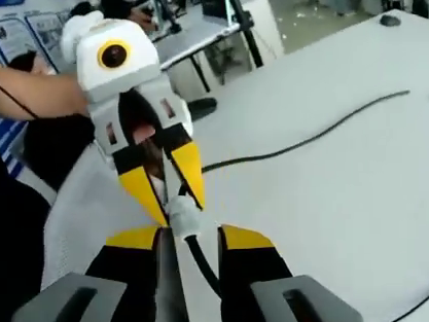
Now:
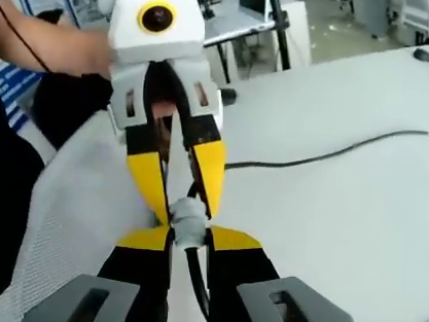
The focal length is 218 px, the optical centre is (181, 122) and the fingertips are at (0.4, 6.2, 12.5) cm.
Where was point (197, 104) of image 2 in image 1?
[165, 117]
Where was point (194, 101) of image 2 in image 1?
[163, 115]
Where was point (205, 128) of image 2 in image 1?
[177, 135]
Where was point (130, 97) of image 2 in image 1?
[110, 127]
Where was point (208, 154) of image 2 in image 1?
[184, 156]
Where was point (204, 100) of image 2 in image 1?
[171, 112]
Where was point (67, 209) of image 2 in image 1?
[79, 240]
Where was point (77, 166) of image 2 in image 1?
[80, 199]
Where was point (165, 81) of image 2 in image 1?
[137, 107]
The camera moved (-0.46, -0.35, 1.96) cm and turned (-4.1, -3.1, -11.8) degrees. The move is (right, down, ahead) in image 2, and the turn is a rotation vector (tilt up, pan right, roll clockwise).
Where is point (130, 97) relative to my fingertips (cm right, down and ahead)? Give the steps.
In image 1: (110, 127)
Lens distortion: small
With the camera's turn undone = (110, 127) rotated by (4.1, 3.1, 11.8) degrees = (125, 98)
Shift in x = 125 - 130 = -5 px, too small to triangulate
Depth by eye ≈ 15.1 cm
Right of the camera ≈ -3.7 cm
Down from the camera ≈ -1.8 cm
Offset = (right, down, depth) - fingertips = (-3.7, -1.8, 15.1) - (0.4, 6.2, 12.5) = (-4.1, -8.0, 2.6) cm
Between the fingers? no
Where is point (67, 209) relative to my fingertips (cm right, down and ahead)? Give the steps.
In image 1: (79, 240)
Lens distortion: too large to triangulate
Depth by eye ≈ 24.8 cm
Right of the camera ≈ -15.4 cm
Down from the camera ≈ 11.7 cm
Offset = (right, down, depth) - fingertips = (-15.4, 11.7, 24.8) - (0.4, 6.2, 12.5) = (-15.8, 5.5, 12.3) cm
Between the fingers? no
